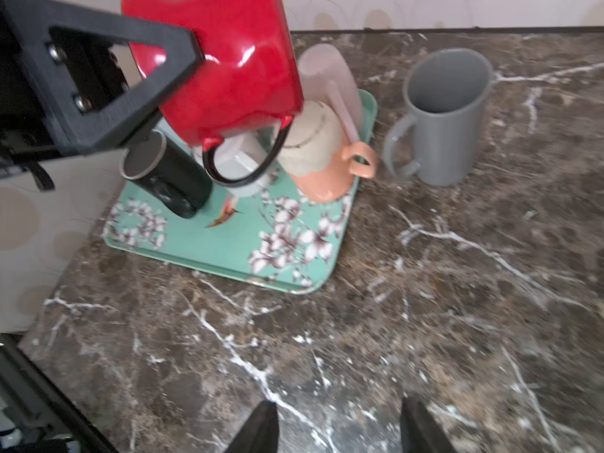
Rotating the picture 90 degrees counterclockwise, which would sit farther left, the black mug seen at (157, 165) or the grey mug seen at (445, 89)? The grey mug.
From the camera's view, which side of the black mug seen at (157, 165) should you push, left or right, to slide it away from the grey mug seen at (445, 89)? Right.
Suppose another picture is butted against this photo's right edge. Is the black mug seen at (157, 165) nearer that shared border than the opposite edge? No.
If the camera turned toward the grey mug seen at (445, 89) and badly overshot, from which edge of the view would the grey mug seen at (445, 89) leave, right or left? Left.
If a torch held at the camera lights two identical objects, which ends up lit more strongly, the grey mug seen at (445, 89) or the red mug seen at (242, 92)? The red mug.
